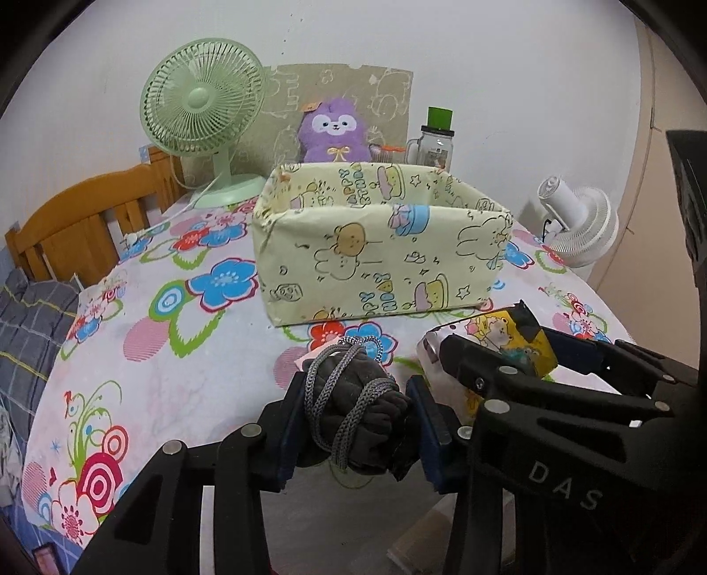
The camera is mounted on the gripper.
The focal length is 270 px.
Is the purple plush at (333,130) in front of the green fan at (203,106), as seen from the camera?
no
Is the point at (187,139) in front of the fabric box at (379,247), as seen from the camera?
no
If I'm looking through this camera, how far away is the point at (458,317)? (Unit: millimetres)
approximately 236mm
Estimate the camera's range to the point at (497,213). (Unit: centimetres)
approximately 17.8cm
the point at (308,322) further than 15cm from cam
yes
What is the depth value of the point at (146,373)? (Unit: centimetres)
approximately 16.9cm
